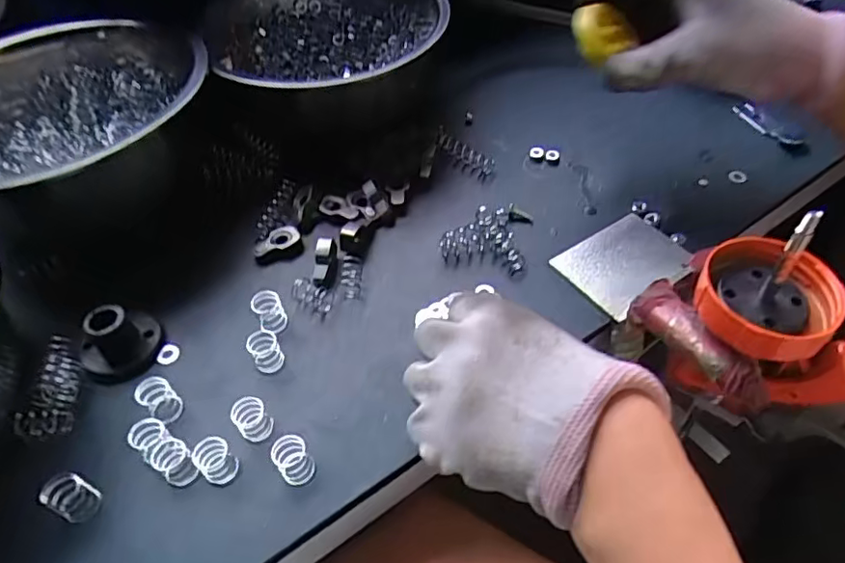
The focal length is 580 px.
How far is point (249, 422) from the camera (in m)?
0.282
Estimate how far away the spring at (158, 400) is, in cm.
29.7
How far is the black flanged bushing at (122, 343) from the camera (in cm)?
31.2
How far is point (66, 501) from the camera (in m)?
0.258
